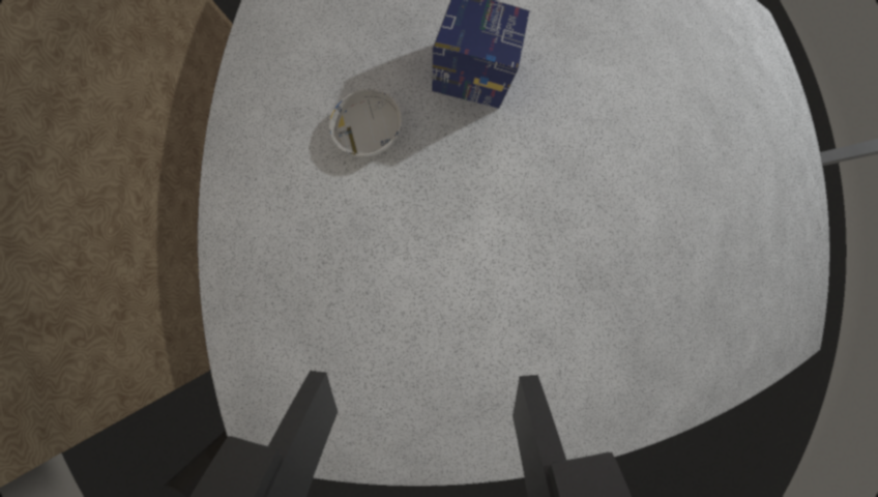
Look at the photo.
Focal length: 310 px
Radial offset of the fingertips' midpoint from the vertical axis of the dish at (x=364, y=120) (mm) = 160
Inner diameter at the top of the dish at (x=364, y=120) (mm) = 56
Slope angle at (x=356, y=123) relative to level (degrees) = 0
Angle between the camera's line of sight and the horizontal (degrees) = 89
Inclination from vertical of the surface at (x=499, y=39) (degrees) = 90
